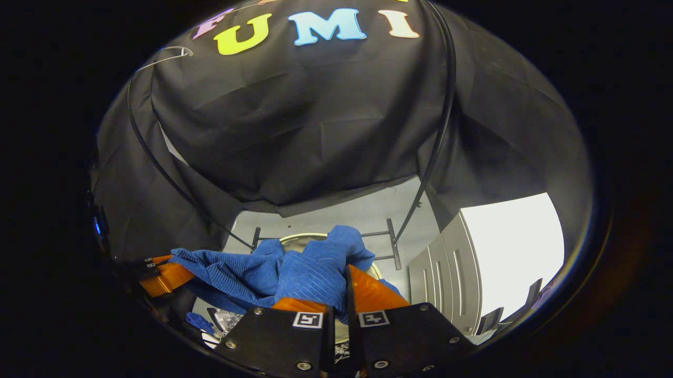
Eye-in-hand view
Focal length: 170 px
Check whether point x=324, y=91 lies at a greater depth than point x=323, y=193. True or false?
false

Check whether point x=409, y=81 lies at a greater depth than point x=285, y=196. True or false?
false

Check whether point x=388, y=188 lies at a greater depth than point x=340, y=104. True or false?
true

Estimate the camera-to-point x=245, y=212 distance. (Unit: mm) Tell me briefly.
It's roughly 1160 mm from the lens.

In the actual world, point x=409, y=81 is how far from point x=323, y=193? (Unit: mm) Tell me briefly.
It comes to 952 mm.

